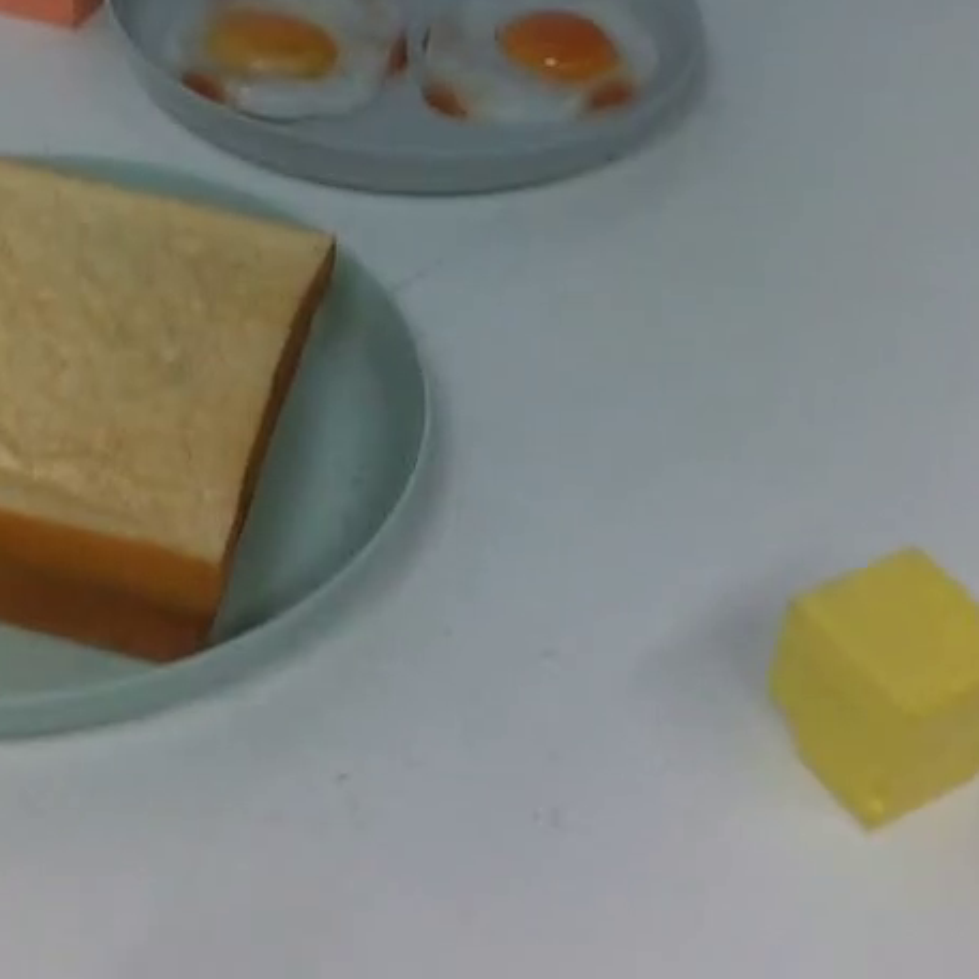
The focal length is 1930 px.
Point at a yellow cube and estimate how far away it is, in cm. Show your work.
Pixel: (896, 686)
Opposite edges: (846, 572), (957, 784)
Span in the image = √((957 − 846)² + (784 − 572)²) = 239 px
Actual span ≈ 4.6 cm
Distance from the camera = focal length × actual span ÷ span in the image = 1930 × 4.6 ÷ 239 = 37.1 cm
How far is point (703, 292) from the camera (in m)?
0.523
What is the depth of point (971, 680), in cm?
36.9
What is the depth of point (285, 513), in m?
0.435
